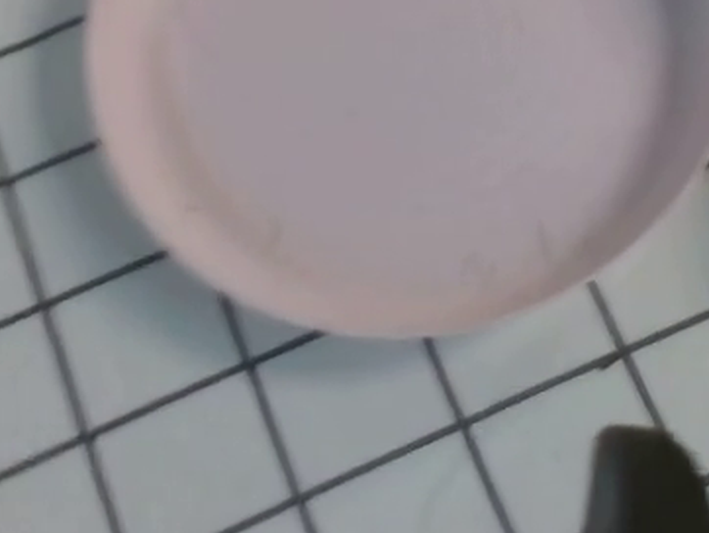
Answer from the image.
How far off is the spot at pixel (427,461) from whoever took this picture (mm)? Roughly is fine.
323 millimeters from the camera.
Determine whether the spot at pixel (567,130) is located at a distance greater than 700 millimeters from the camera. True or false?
False
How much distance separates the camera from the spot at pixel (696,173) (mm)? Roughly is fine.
It's about 321 millimeters away.
